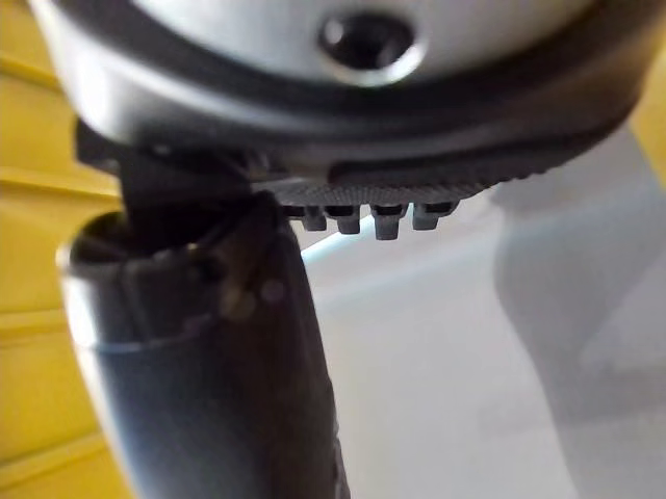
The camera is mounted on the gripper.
What's the camera's distance to the point at (339, 175)?
1) 1.7 cm
2) 14.7 cm
3) 7.2 cm
4) 3.5 cm
-> 3
How far do you reckon the point at (239, 201) is from the point at (77, 83)?
1) 3.2 cm
2) 0.7 cm
3) 6.9 cm
4) 1.5 cm
-> 1
How far from the camera would you say the point at (408, 73) is?
1) 5.3 cm
2) 7.9 cm
3) 11.8 cm
4) 17.7 cm
-> 1
Distance from the point at (254, 142) to the point at (339, 175)?
-> 2.0 cm
Could you tell me how far apart the point at (260, 235) and the point at (408, 73) really are?
1) 3.8 cm
2) 1.9 cm
-> 1
Estimate how far from the lens the point at (239, 201) is.
1) 3.4 cm
2) 9.8 cm
3) 16.7 cm
4) 5.8 cm
-> 4
If I'm looking through this camera, how far away is the point at (254, 142)?
1) 6.2 cm
2) 9.4 cm
3) 14.2 cm
-> 1
More than 3.5 cm between the camera and the point at (260, 235)?
1) No
2) Yes
-> 2
